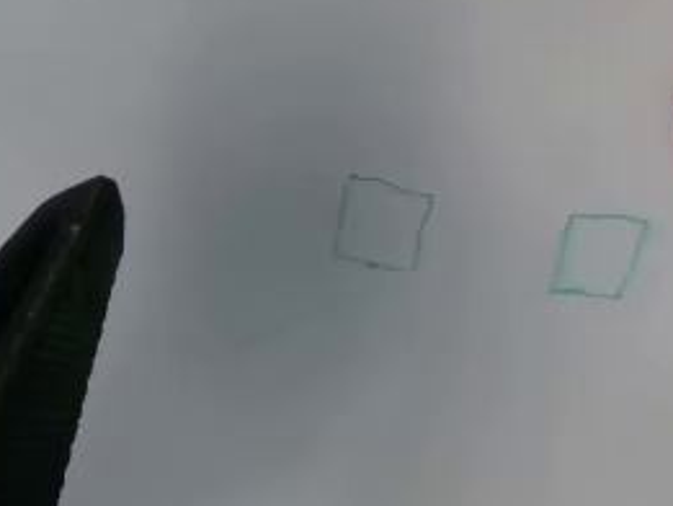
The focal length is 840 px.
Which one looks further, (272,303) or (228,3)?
(272,303)

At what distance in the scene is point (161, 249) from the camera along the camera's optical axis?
0.35m

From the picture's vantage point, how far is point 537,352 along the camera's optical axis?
1.346ft

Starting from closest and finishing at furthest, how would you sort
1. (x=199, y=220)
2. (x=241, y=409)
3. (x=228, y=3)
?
1. (x=228, y=3)
2. (x=199, y=220)
3. (x=241, y=409)

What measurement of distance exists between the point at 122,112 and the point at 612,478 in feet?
1.04

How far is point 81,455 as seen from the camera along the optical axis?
37.2 centimetres

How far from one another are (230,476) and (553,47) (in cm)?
24.4

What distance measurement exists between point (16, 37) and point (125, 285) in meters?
0.11

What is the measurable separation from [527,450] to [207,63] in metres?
0.25

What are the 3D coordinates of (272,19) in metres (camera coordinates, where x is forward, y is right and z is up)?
(0.333, -0.026, 0.093)

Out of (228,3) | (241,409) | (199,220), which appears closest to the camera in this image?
(228,3)

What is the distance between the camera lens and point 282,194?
1.169ft

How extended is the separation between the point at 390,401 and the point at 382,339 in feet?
0.11

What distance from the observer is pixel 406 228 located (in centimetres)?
37.4

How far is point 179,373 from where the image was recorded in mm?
370

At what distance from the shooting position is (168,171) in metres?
0.34

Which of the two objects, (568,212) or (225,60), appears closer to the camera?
(225,60)

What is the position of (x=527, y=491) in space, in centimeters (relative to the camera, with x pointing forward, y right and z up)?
(43.7, 10.1, -12.5)

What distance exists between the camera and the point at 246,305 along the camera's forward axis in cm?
36.8

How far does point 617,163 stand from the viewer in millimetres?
387

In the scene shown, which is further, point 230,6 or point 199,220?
point 199,220

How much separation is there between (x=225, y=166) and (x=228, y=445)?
0.13m

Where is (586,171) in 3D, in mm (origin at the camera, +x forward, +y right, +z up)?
(385, 117, 38)
